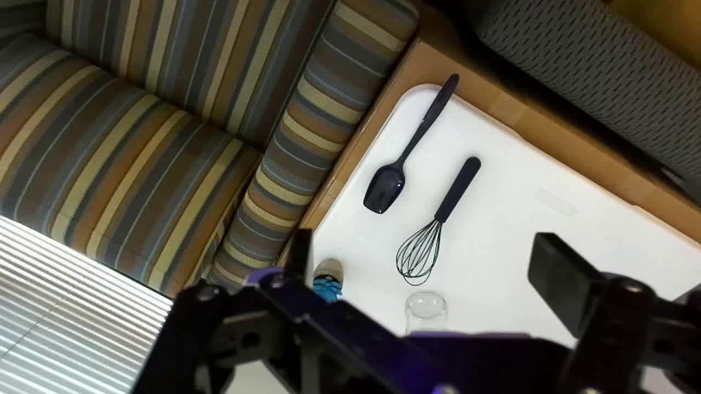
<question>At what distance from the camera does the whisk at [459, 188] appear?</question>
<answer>Approx. 25.9 in</answer>
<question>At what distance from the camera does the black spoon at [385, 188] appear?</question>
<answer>Approx. 26.1 in</answer>
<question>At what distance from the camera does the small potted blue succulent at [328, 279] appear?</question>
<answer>Approx. 29.2 in</answer>
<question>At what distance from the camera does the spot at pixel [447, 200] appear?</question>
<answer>Approx. 26.5 in</answer>
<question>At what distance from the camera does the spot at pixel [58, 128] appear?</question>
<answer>Approx. 32.0 in</answer>
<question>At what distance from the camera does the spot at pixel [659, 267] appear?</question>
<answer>Approx. 27.6 in</answer>
